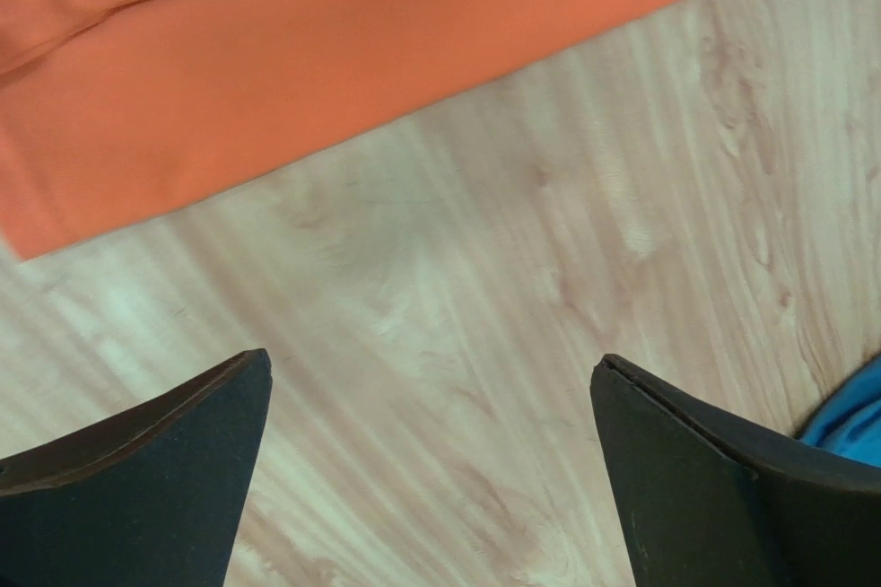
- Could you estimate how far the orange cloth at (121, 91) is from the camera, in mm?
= 191
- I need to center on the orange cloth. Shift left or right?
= left
